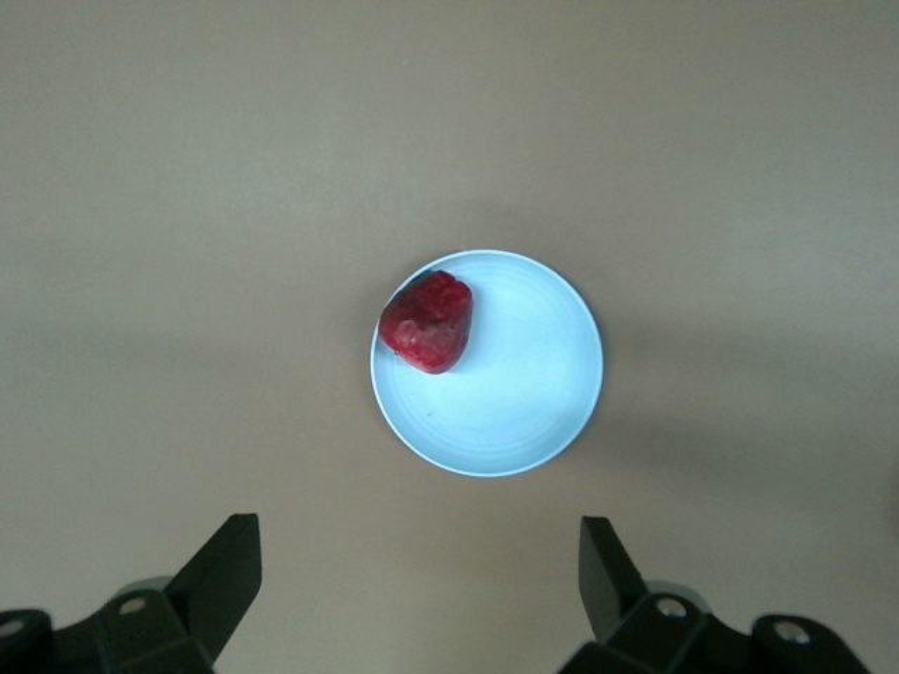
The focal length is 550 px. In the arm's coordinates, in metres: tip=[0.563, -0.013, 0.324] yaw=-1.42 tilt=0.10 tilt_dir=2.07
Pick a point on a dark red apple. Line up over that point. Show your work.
Dark red apple: pixel (426, 322)
Spot straight below the gripper: (476, 367)
Error right in the picture ≈ -0.032 m
Error up in the picture ≈ 0.048 m
Picture right, in the arm's axes = (cos(yaw), sin(yaw)) = (cos(-1.42), sin(-1.42)) = (0.150, -0.989)
Picture up, in the arm's axes = (-sin(yaw), cos(yaw)) = (0.989, 0.150)
Move = error right · picture right + error up · picture up = -0.032 · (0.150, -0.989) + 0.048 · (0.989, 0.150) = (0.043, 0.039) m
New position = tip + move = (0.563, -0.013) + (0.043, 0.039) = (0.606, 0.026) m
Length of the move = √(0.043² + 0.039²) = 0.058 m
Lined up before moving (within 0.02 m)? 0.058 ≥ 0.02, so no
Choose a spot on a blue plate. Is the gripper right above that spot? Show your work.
Blue plate: pixel (492, 417)
Spot straight below the gripper: (476, 367)
Error right in the picture ≈ 0.014 m
Error up in the picture ≈ -0.047 m
Picture right, in the arm's axes = (cos(yaw), sin(yaw)) = (cos(-1.42), sin(-1.42)) = (0.150, -0.989)
Picture up, in the arm's axes = (-sin(yaw), cos(yaw)) = (0.989, 0.150)
Move = error right · picture right + error up · picture up = 0.014 · (0.150, -0.989) + (-0.047) · (0.989, 0.150) = (-0.044, -0.021) m
New position = tip + move = (0.563, -0.013) + (-0.044, -0.021) = (0.519, -0.034) m
Length of the move = √((-0.044)² + (-0.021)²) = 0.049 m
Lined up (within 0.02 m)? 0.049 ≥ 0.02, so no
